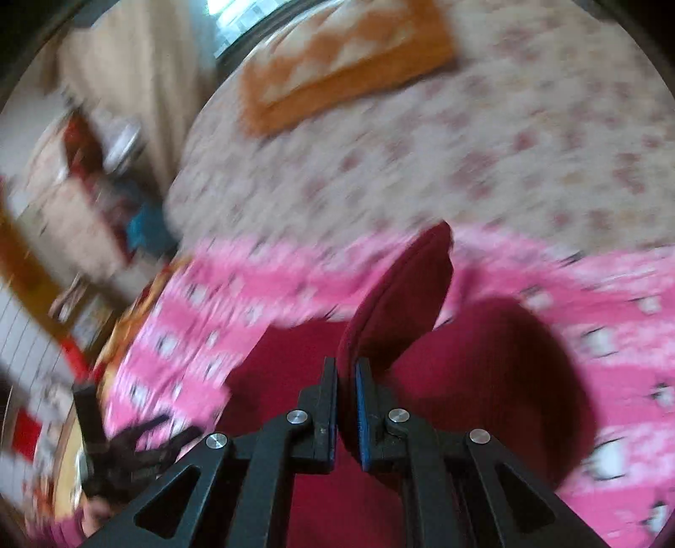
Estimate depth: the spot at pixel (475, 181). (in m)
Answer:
About 0.280 m.
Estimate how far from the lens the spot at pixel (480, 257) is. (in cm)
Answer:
Roughly 28.3 cm.
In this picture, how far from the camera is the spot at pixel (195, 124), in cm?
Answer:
It's 49.1 cm away.
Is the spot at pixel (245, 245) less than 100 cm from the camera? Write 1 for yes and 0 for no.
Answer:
1
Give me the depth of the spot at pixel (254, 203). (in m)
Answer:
About 0.518 m.
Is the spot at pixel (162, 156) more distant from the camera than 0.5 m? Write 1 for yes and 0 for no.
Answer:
1
